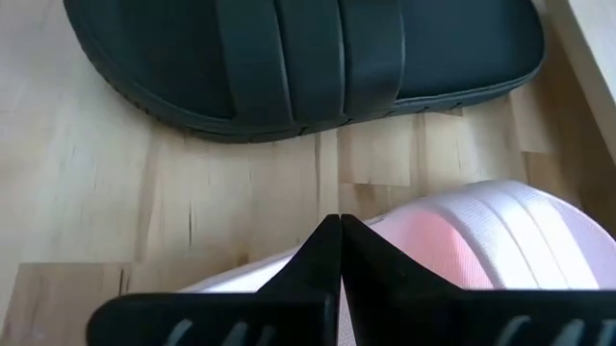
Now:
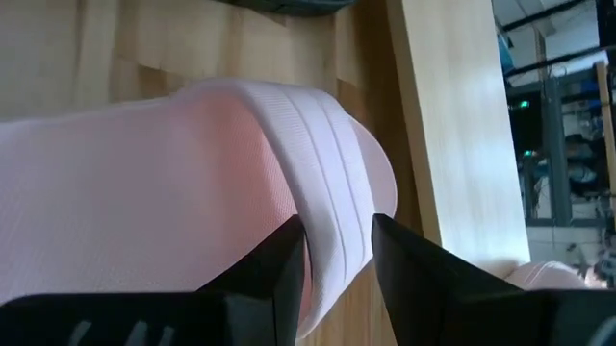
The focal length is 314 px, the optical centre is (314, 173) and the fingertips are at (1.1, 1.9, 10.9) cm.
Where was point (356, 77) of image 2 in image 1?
[543, 143]
